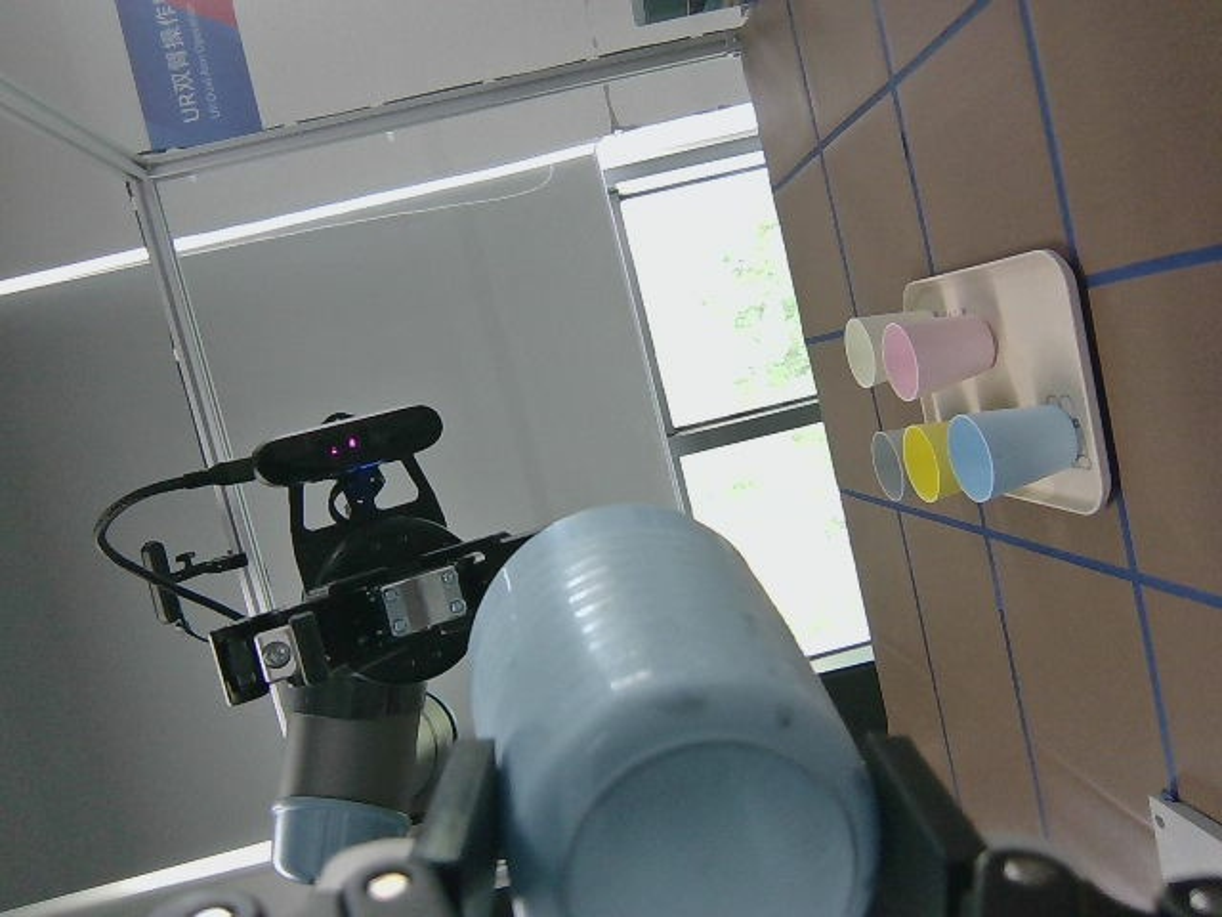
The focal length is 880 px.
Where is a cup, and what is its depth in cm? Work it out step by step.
Position in the image: (1003, 449)
Endpoints: (1008, 409), (1020, 485)
Size in the image = sqrt((1020 - 1008)^2 + (485 - 409)^2) = 77 px
Actual size ≈ 6.3 cm
Depth = focal length * actual size / size in the image = 880 * 6.3 / 77 = 72.0 cm
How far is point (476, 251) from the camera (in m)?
2.564
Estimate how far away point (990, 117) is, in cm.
74.8
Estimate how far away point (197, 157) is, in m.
1.417
